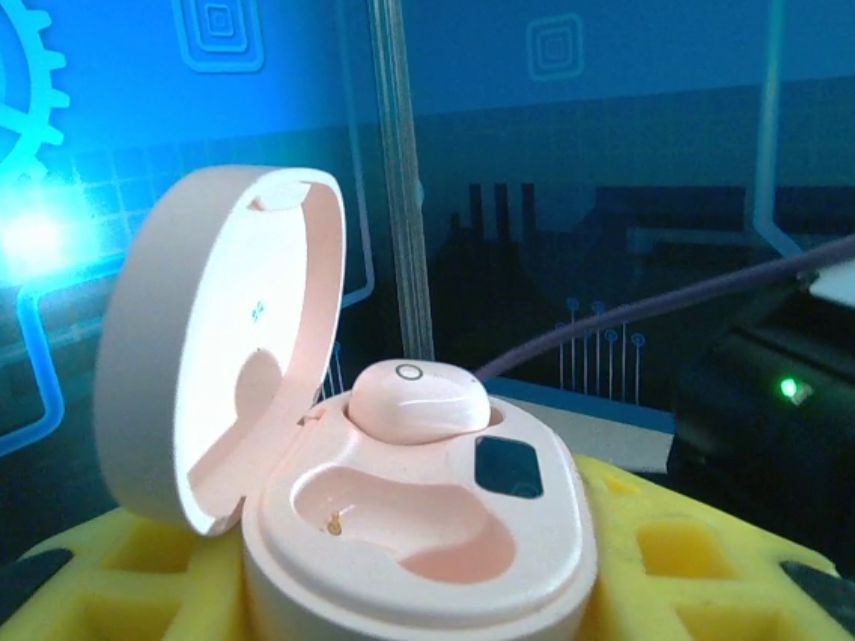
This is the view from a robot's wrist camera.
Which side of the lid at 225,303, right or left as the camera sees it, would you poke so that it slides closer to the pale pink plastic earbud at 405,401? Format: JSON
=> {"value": "left"}
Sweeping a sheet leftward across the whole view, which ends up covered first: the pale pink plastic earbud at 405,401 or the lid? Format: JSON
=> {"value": "the pale pink plastic earbud"}
